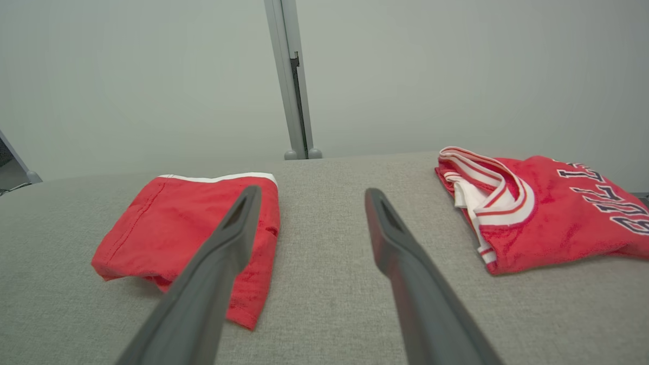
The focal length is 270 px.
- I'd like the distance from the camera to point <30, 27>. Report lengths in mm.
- Point <30, 27> sits about 622mm away.
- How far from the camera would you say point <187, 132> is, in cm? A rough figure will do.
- The camera is 76cm from point <187, 132>.
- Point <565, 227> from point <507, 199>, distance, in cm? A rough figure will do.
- Best guess: 5cm.
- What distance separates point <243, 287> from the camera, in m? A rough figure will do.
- About 0.22m.
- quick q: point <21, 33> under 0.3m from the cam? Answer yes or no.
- No
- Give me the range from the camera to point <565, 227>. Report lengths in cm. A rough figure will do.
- 25cm.
